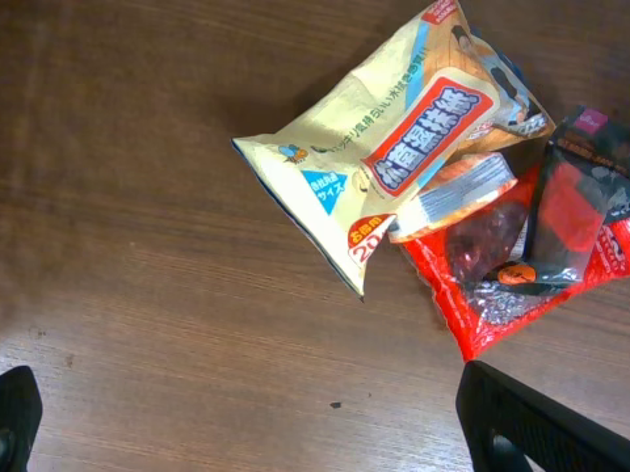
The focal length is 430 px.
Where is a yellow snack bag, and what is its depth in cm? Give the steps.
Location: (432, 102)
Edge pixels: (294, 220), (497, 54)
Size in pixels = √((497 − 294)² + (220 − 54)²) = 262 px
True size ≈ 18.1 cm
Distance = focal length × true size / size in pixels = 430 × 18.1 / 262 = 29.7 cm
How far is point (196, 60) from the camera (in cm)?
32.7
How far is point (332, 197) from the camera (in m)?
0.268
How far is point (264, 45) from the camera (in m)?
0.326
